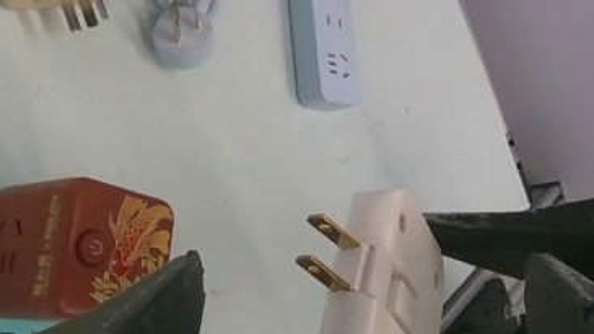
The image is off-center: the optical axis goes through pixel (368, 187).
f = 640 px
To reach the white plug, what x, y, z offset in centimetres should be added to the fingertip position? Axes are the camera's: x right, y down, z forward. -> [0.3, 1.3, 1.8]
